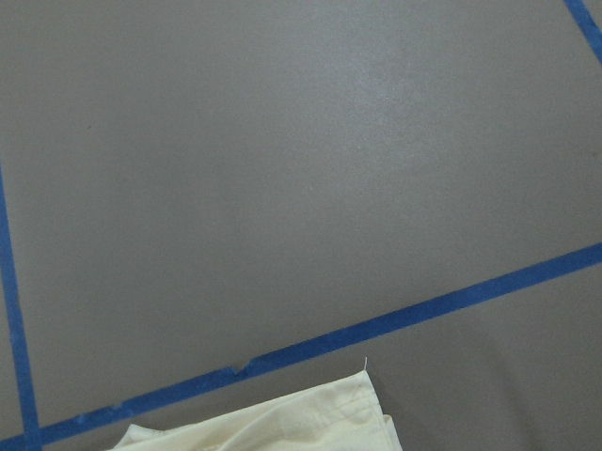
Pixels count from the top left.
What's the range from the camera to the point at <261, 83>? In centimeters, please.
28.9
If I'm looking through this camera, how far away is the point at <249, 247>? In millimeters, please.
263
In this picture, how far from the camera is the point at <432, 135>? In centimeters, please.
26.4
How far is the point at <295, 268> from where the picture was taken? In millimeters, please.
256
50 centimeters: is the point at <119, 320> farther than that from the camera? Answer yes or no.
no
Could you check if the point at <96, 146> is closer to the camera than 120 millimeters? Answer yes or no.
no
